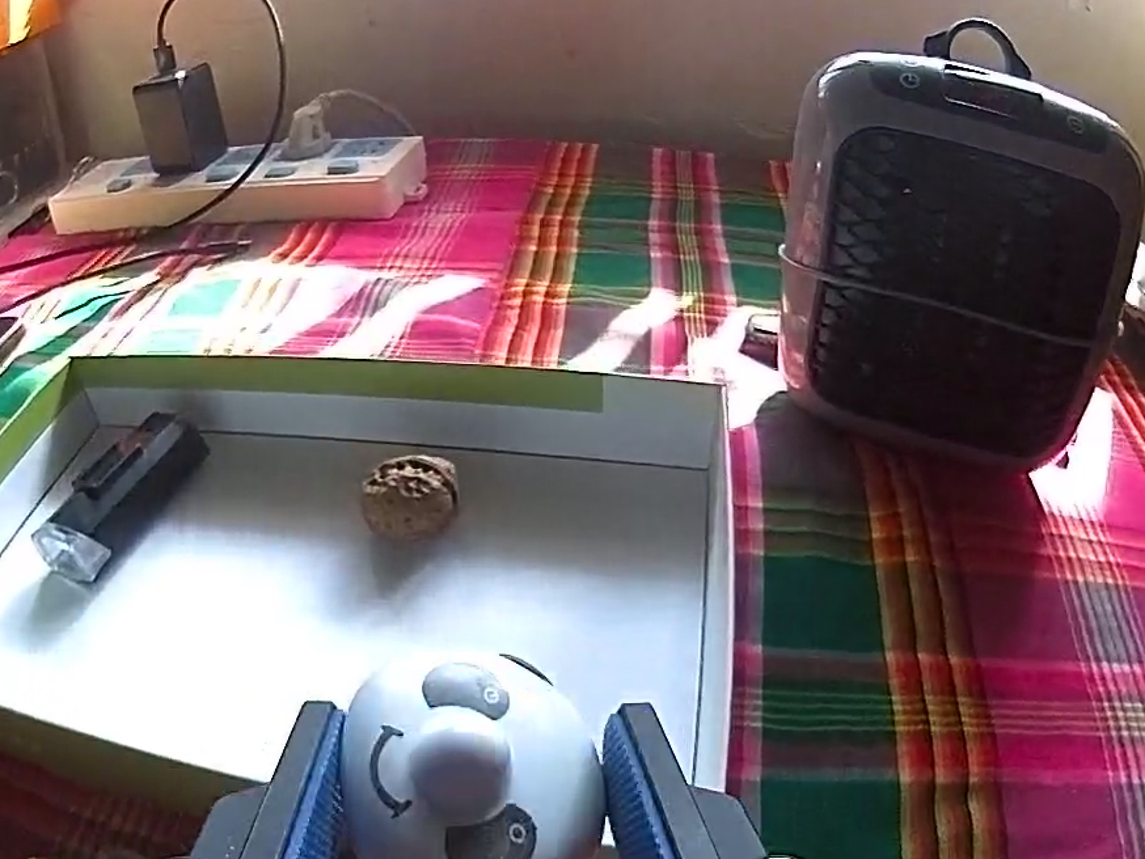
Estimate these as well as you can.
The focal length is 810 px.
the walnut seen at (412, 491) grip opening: 2.8 cm
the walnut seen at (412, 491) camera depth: 22.8 cm
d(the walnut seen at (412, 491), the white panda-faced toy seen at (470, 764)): 13.3 cm
